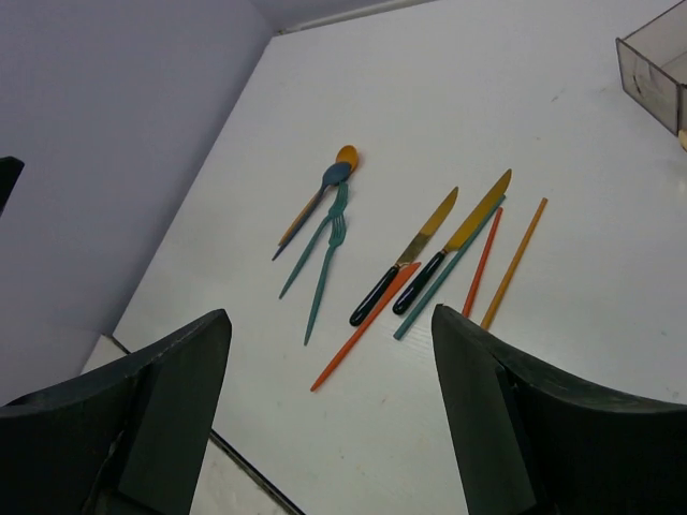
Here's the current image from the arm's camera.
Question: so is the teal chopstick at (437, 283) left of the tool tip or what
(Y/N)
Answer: N

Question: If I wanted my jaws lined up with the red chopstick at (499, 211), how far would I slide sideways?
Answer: 165 millimeters right

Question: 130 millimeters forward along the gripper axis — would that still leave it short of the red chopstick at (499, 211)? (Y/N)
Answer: Y

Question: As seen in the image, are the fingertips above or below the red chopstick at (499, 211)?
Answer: below

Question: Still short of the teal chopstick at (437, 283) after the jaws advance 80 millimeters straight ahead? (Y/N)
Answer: Y

